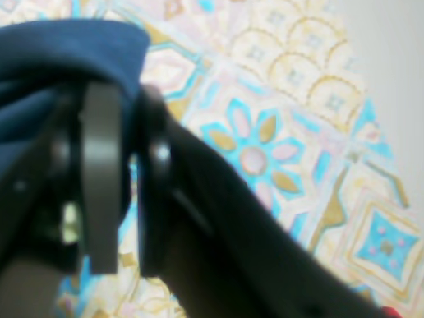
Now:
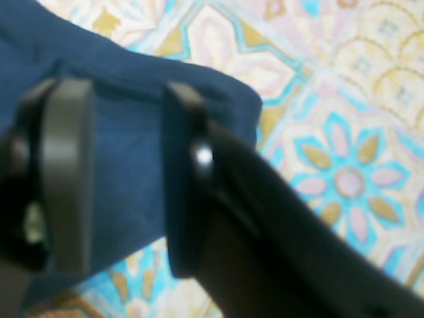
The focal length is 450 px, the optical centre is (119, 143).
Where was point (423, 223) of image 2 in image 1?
[320, 190]
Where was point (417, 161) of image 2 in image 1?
[310, 135]
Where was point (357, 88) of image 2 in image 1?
[254, 74]
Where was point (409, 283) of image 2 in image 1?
[312, 246]
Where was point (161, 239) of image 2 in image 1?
hidden
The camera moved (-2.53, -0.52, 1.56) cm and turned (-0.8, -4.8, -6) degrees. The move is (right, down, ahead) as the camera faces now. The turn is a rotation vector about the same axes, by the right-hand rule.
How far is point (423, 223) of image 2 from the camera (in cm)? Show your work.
Match in image 1: (320, 190)
Lens distortion: small
With the camera's turn undone = (320, 190) rotated by (0.8, 4.8, 6) degrees = (361, 209)
Parallax in x = 361 - 423 = -62 px
Pixels from centre = 361 - 119 = 242 px
Depth = (focal length * move right - pixels from centre * move ahead) / parallax = (450 * (-2.53) - 242 * 1.56) / (-62) = (-1138.5 - 377.52) / (-62) = -1516.02 / (-62) = 24.5 cm
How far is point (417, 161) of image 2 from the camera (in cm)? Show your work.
Match in image 1: (310, 135)
Lens distortion: small
With the camera's turn undone = (310, 135) rotated by (0.8, 4.8, 6) degrees = (356, 151)
Parallax in x = 356 - 417 = -61 px
Pixels from centre = 356 - 119 = 237 px
Depth = (focal length * move right - pixels from centre * move ahead) / parallax = (450 * (-2.53) - 237 * 1.56) / (-61) = (-1138.5 - 369.72) / (-61) = -1508.22 / (-61) = 24.7 cm
